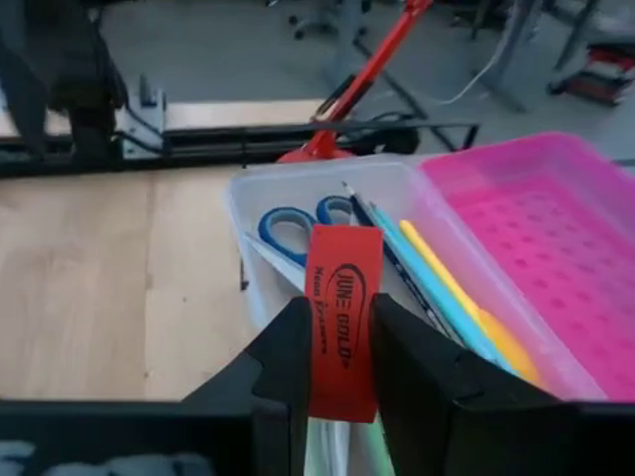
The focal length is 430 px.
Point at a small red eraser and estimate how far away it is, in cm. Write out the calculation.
Position in the image: (344, 250)
Edge pixels: (338, 420), (345, 226)
Apparent span = √((345 − 338)² + (420 − 226)²) = 194 px
True span ≈ 4.8 cm
Depth = focal length × true span ÷ apparent span = 430 × 4.8 ÷ 194 = 10.6 cm
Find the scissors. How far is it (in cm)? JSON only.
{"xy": [285, 258], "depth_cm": 25.3}
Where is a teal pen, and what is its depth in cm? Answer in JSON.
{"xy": [457, 321], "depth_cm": 22.3}
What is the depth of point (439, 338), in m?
0.080
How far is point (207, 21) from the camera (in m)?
3.341
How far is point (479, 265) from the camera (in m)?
0.236
